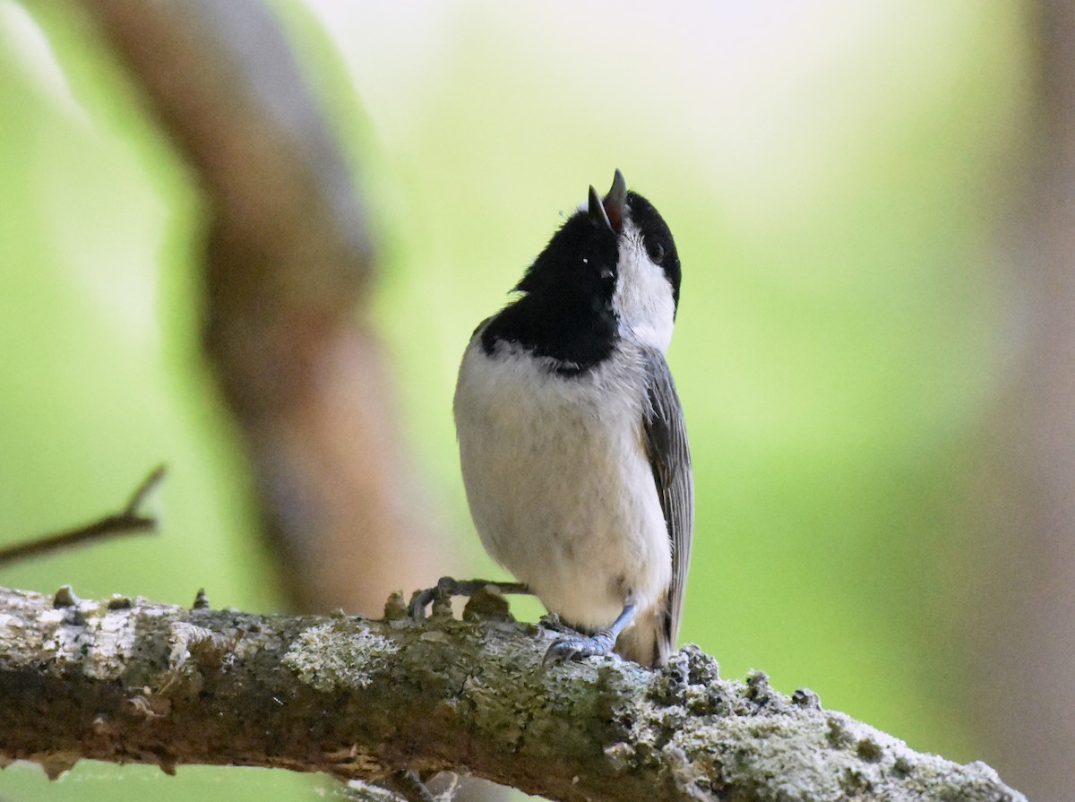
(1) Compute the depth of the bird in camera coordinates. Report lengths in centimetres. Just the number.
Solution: 29.5
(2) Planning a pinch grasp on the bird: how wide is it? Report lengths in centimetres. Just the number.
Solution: 4.6
